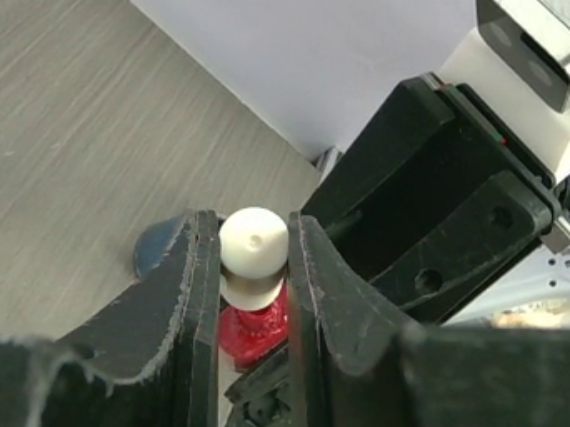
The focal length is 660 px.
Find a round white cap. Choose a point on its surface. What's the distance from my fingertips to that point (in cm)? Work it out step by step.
Where the fingertips would meet: pixel (253, 219), depth ≈ 14.9 cm
Round white cap: pixel (254, 236), depth ≈ 13.0 cm
Forward = object depth − fingertip depth = 13.0 − 14.9 = -1.9 cm
Right of the fingertips ≈ 0.1 cm
Down from the fingertips ≈ 0.1 cm
Total distance = √(forward² + right² + down²) = √((-1.9)² + 0.1² + 0.1²) = 1.9 cm
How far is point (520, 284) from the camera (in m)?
0.570
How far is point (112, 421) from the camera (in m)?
0.046
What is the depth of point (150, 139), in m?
0.733
